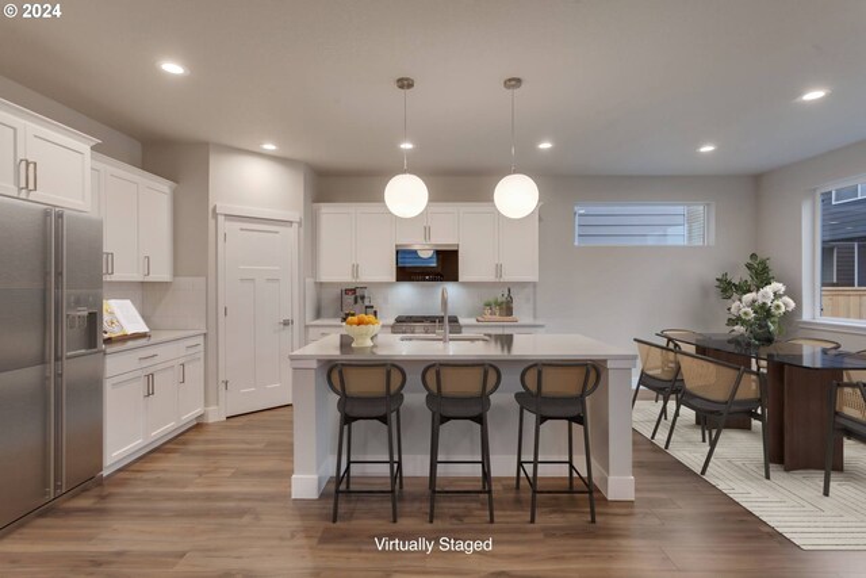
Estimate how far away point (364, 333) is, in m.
3.002
